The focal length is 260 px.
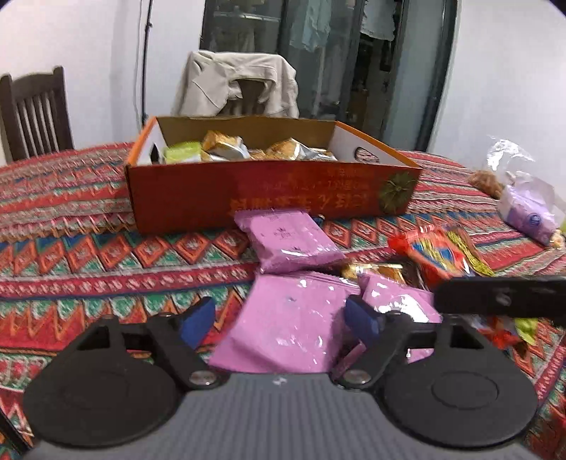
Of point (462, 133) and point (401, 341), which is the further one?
point (462, 133)

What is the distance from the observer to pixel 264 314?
0.146m

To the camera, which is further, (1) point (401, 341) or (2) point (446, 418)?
(1) point (401, 341)

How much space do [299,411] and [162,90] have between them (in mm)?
1803

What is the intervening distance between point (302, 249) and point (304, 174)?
76 mm

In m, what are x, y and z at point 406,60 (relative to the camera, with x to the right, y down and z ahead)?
(1.139, -1.590, 1.811)

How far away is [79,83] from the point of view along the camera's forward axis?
0.799 meters

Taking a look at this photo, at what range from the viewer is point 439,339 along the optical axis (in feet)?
0.234

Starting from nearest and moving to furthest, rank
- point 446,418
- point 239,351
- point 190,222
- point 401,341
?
point 446,418
point 401,341
point 239,351
point 190,222

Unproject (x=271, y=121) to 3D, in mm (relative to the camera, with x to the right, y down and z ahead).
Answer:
(-16, -192, 415)

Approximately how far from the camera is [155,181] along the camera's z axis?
0.195 metres

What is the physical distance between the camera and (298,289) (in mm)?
165

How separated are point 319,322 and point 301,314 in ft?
0.038

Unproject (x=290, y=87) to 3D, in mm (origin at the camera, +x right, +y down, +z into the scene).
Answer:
(39, -667, 1055)

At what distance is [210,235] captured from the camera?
0.237 m

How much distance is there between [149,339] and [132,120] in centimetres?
181.9

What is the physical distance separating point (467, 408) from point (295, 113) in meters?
1.243

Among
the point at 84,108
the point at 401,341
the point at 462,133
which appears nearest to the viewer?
the point at 401,341

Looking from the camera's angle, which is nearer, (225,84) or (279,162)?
(279,162)

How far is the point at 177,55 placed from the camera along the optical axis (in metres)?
1.287

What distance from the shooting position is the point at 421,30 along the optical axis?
1633 millimetres

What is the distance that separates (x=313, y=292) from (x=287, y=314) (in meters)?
0.025

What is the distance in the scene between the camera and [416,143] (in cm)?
237.5
